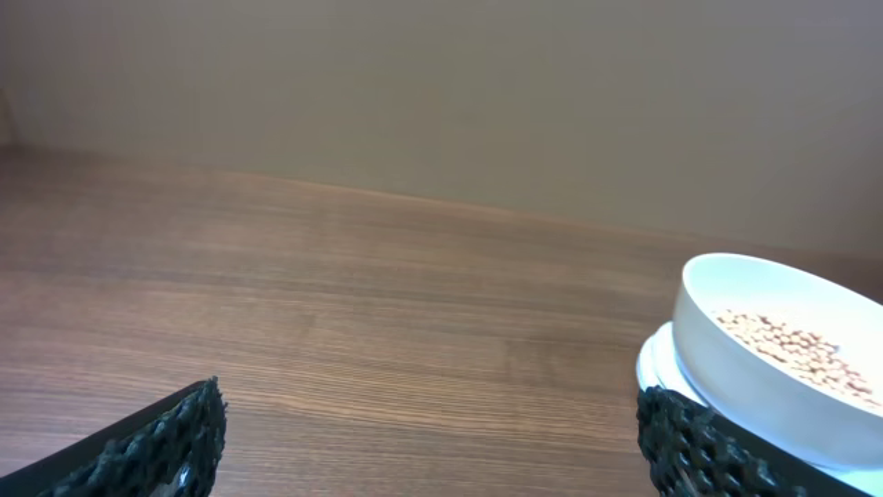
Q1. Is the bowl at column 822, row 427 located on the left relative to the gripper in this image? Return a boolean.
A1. False

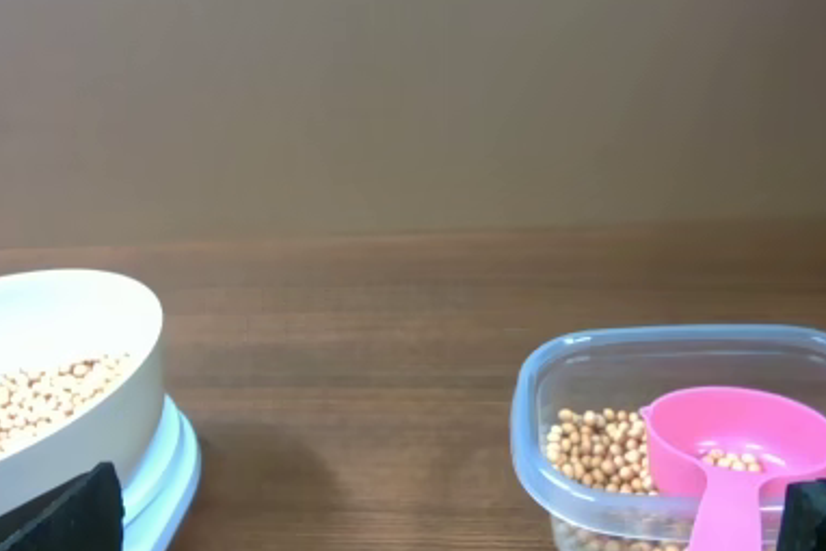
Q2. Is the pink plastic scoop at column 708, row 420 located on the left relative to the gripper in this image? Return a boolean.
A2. False

